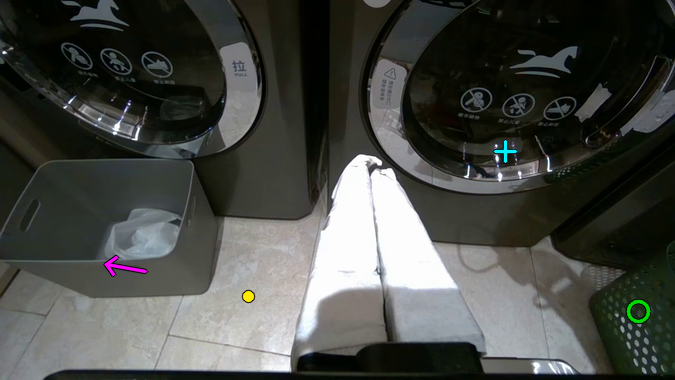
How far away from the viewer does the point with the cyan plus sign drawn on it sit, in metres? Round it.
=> 0.74m.
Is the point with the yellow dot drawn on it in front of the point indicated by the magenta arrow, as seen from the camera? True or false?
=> False.
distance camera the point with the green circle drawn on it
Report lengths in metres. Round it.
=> 0.81m.
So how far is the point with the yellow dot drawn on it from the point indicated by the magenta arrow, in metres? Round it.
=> 0.38m.
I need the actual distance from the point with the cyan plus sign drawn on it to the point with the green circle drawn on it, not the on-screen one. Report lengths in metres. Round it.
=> 0.52m.
